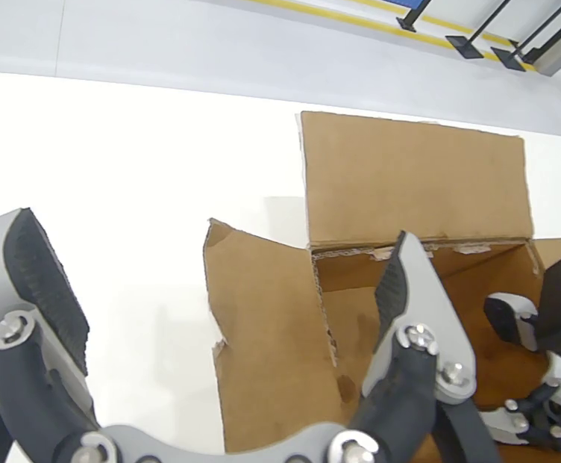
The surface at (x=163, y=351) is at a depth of 37.2 centimetres.
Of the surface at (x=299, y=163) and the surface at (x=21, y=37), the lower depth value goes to the surface at (x=299, y=163).
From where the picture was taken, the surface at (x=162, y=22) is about 172.6 centimetres away.
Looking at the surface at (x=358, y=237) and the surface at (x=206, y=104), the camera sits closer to the surface at (x=358, y=237).
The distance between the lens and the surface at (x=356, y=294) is 50.1 centimetres.
